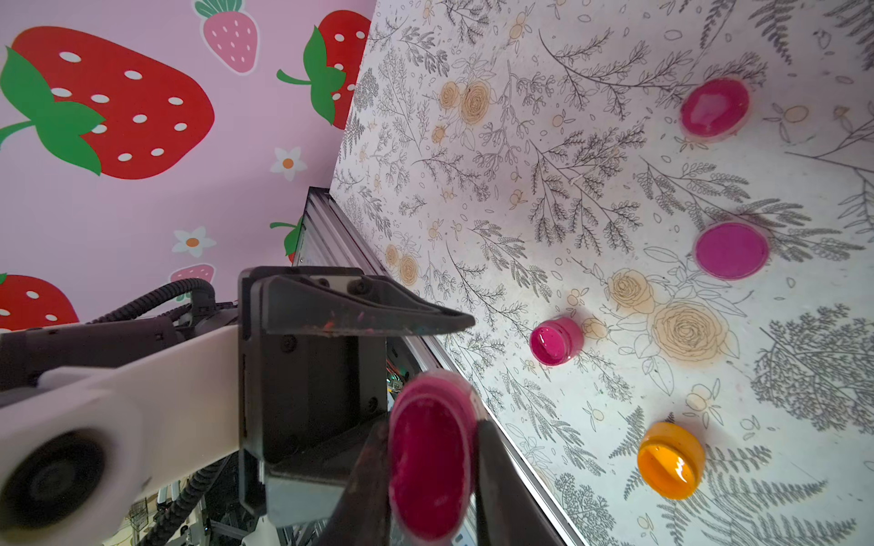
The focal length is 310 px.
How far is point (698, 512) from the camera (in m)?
0.204
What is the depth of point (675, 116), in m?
0.202
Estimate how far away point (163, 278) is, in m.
0.549
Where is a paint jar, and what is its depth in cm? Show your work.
Position in the image: (672, 452)
Endpoints: (653, 489), (688, 432)
Apparent size = √((688 - 653)² + (489 - 432)²) = 67 px
True size ≈ 4.1 cm
Depth = focal length × true size / apparent size = 310 × 4.1 / 67 = 19.0 cm
